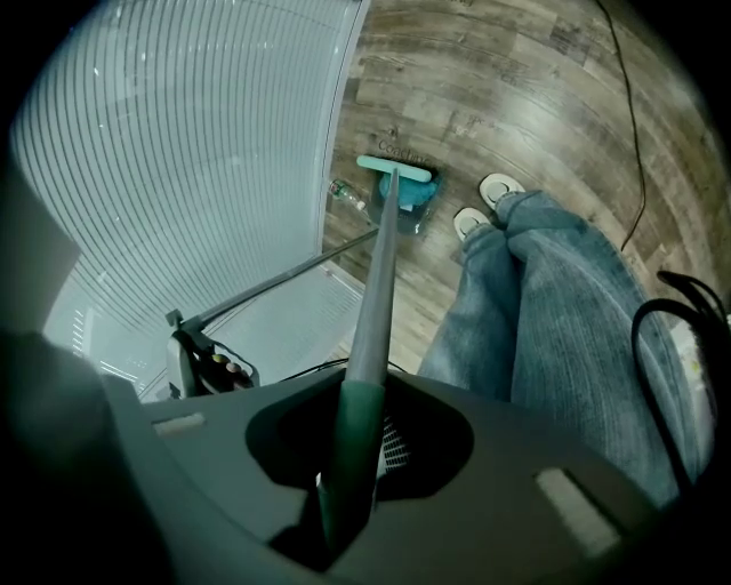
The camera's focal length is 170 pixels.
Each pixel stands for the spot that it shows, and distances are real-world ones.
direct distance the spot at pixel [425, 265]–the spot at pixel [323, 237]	60.2 cm.
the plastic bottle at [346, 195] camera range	67.6 cm.
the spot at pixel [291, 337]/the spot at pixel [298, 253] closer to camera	The spot at pixel [291, 337].
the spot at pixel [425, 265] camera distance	71.2 cm.
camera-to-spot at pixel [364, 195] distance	68.0 cm.
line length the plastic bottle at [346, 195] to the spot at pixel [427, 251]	41.1 cm.
